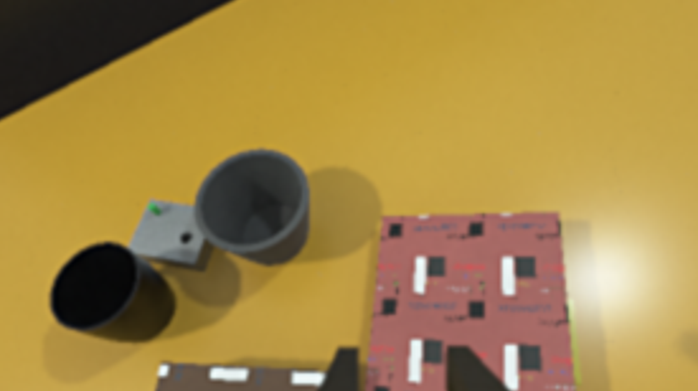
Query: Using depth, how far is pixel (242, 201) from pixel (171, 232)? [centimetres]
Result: 6.1
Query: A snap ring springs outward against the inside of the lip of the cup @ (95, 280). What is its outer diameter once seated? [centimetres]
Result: 5.9
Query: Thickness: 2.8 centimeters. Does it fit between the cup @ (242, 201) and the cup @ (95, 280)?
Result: yes
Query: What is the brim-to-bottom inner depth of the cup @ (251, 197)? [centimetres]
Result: 5.7
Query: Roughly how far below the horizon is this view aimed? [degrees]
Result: 59
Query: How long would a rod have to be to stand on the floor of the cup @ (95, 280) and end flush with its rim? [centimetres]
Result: 5.6
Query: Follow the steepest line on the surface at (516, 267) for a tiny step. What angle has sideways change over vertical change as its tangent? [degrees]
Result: 81
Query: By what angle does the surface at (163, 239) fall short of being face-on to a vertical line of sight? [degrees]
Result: 0
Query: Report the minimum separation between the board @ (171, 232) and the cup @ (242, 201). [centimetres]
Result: 1.2
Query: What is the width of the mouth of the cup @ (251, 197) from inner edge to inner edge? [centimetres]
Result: 7.4
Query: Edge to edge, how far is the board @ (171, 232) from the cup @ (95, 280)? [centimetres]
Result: 0.9
